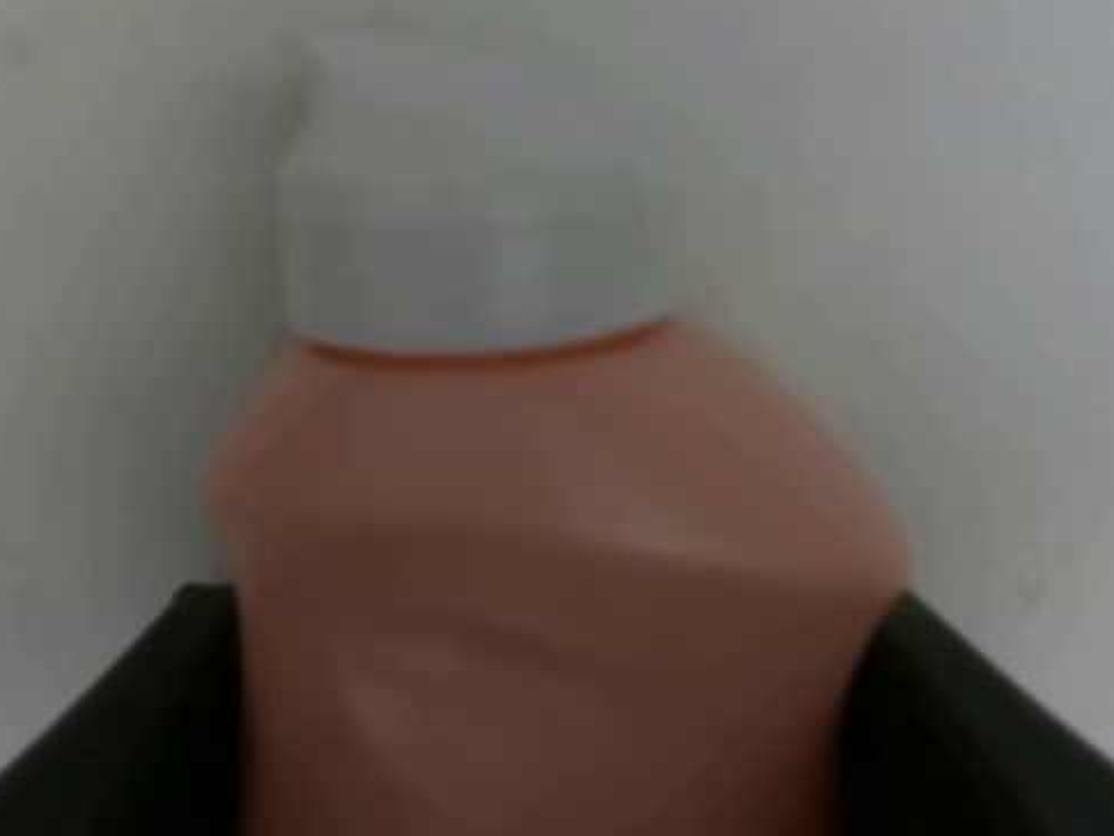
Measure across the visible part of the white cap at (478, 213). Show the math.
Physical span ≈ 2.5 cm
Endpoints: (478, 51), (478, 352)
Apparent span = 352 − 51 = 301 px
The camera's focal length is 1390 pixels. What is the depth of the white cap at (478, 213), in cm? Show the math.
Distance from the camera = focal length × physical span / apparent span = 1390 × 2.5 / 301 = 11.5 cm
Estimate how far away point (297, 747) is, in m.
0.10
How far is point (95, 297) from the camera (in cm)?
12.0
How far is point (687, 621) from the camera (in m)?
0.10
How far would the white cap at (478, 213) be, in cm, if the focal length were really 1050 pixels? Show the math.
Distance from the camera = focal length × physical span / apparent span = 1050 × 2.5 / 301 = 8.7 cm
